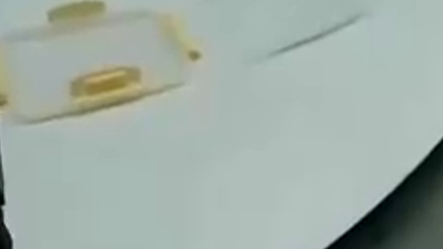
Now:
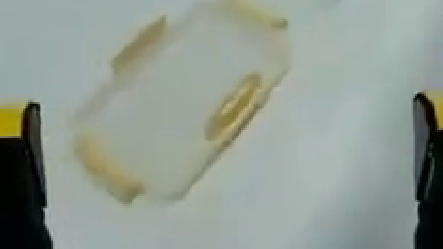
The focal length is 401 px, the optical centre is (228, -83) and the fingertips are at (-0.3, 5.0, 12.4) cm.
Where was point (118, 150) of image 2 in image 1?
[8, 69]
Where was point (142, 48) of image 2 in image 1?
[75, 15]
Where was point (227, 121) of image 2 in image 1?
[93, 90]
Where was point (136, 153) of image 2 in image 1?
[18, 79]
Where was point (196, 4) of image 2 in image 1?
[143, 11]
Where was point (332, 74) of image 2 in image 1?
[210, 108]
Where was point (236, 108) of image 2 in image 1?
[106, 85]
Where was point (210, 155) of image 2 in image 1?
[73, 109]
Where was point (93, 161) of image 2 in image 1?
out of view
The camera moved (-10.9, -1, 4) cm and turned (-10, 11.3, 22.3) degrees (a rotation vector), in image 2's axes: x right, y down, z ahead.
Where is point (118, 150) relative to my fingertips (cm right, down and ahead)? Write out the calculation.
In image 1: (8, 69)
Lens distortion: too large to triangulate
Depth ≈ 25.4 cm
Right of the camera ≈ -8.2 cm
Down from the camera ≈ 17.3 cm
Offset = (right, down, depth) − fingertips = (-8.2, 17.3, 25.4) − (-0.3, 5.0, 12.4) = (-7.9, 12.3, 13.0) cm
Would the fingertips close on that exact spot? no
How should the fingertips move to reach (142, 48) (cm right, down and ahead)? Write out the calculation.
In image 1: (75, 15)
Lens distortion: significant, but it mostly cancels in the depth
Without the rotation = (75, 15) rotated by (10, -11.3, -22.3) degrees = (26, 18)
Disparity in x = 26 − 142 = -116 px
Pixels from centre = 26 − 228 = -202 px
Depth = (focal length × move right − pixels from centre × move ahead) / disparity = (401 × (-10.9) − (-202) × 4) / (-116) = (-4370.9 − (-808)) / (-116) = -3562.9 / (-116) = 30.7 cm
Right of the camera ≈ -7.0 cm
Down from the camera ≈ 10.5 cm
Offset = (right, down, depth) − fingertips = (-7.0, 10.5, 30.7) − (-0.3, 5.0, 12.4) = (-6.7, 5.5, 18.3) cm
Would the fingertips close on that exact spot? no
